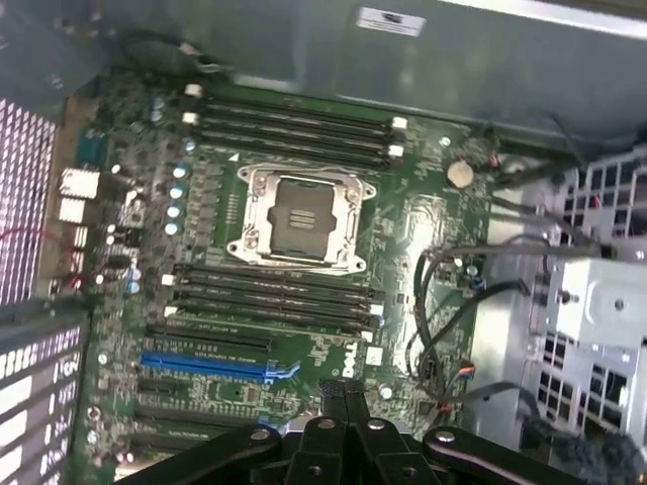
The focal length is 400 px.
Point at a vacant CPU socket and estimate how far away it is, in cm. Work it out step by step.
Pixel: (301, 219)
Endpoints: (296, 258), (307, 180)
Apparent size = sqrt((307 - 296)^2 + (258 - 180)^2) = 79 px
True size ≈ 5.9 cm
Depth = focal length * true size / apparent size = 400 * 5.9 / 79 = 29.9 cm
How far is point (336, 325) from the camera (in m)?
0.30
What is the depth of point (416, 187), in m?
0.31
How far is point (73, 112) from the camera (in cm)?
26.5
